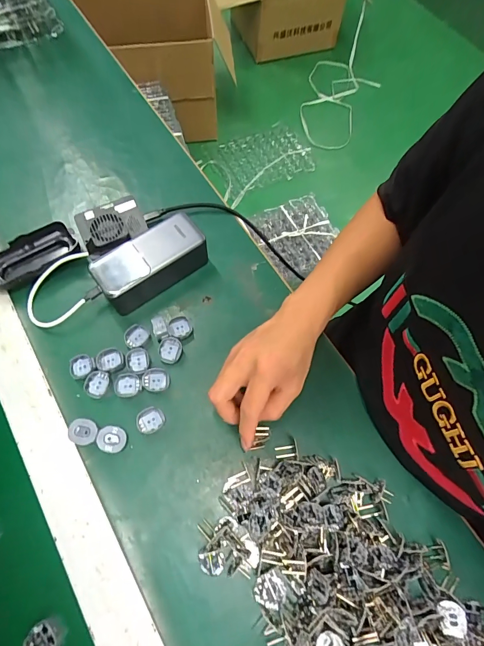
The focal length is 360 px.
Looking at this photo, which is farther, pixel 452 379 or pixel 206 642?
pixel 206 642

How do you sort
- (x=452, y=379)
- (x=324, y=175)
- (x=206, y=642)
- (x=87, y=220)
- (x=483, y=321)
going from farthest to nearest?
(x=324, y=175)
(x=483, y=321)
(x=87, y=220)
(x=206, y=642)
(x=452, y=379)

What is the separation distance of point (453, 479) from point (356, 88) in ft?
6.011

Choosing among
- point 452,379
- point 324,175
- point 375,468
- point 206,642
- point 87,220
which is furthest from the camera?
point 324,175

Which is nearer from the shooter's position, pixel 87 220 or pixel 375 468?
pixel 375 468

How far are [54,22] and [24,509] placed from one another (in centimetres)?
73.4

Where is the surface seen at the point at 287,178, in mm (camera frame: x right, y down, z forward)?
(183, -580, 1444)

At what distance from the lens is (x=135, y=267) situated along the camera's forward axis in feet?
1.319

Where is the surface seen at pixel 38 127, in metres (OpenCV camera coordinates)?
(-0.302, -0.289, 0.532)

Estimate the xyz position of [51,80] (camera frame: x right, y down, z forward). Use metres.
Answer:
(-0.304, -0.386, 0.573)

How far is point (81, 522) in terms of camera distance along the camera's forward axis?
346 mm

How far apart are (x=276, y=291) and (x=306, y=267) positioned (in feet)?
2.515

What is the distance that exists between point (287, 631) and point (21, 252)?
48.9cm

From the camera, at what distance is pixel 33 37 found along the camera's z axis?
597 mm

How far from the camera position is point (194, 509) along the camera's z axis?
354 mm

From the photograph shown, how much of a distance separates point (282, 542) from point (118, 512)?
161 mm

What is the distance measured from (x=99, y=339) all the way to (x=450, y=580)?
17.01 inches

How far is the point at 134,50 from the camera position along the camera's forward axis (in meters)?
1.116

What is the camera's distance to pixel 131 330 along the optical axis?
413 mm

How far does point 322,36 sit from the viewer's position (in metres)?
1.682

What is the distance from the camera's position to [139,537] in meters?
0.344

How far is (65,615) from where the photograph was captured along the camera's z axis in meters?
0.337

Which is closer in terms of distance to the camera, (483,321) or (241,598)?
(241,598)
